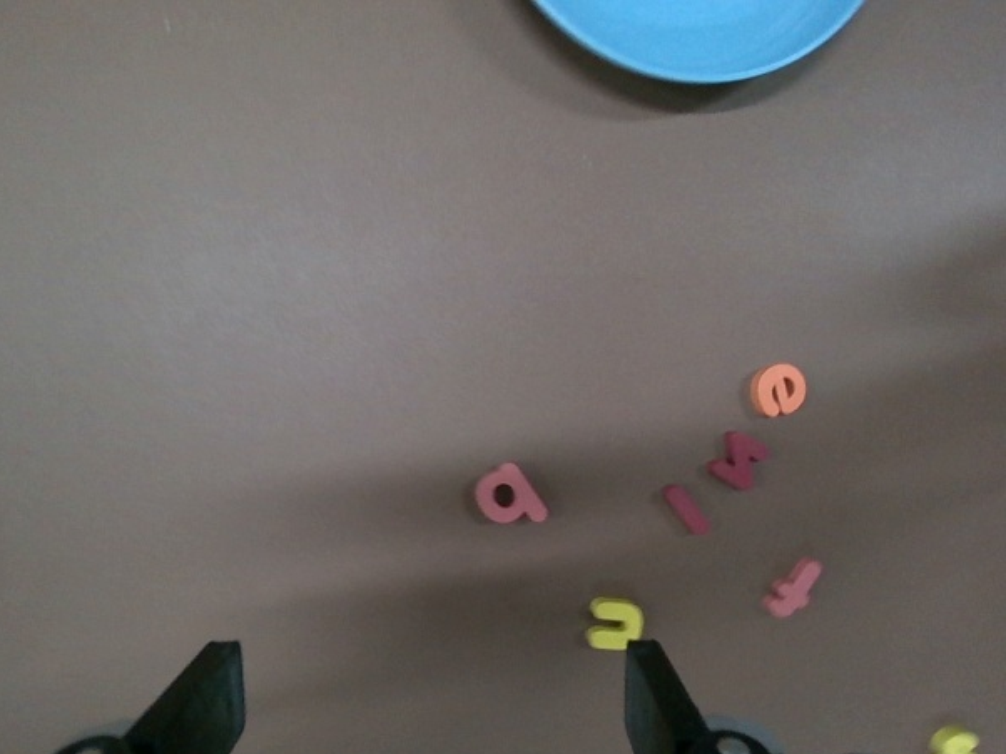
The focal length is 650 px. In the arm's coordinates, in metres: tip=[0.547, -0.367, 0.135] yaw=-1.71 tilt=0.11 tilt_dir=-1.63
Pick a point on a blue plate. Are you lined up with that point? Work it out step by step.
Blue plate: at (674, 40)
Going straight down, the gripper lands at: (421, 519)
Offset right in the image: about 0.119 m
Offset up in the image: about 0.218 m
Image right, in the arm's axes = (cos(yaw), sin(yaw)) = (cos(-1.71), sin(-1.71)) = (-0.139, -0.990)
Image up, in the arm's axes = (-sin(yaw), cos(yaw)) = (0.990, -0.139)
Move = offset right * image right + offset up * image up = 0.119 * (-0.139, -0.990) + 0.218 * (0.990, -0.139) = (0.199, -0.148) m
Target = tip + move = (0.547, -0.367) + (0.199, -0.148) = (0.746, -0.515) m
Length of the move = sqrt(0.199^2 + (-0.148)^2) = 0.248 m
Lined up (within 0.02 m)? 0.248 >= 0.02, so no
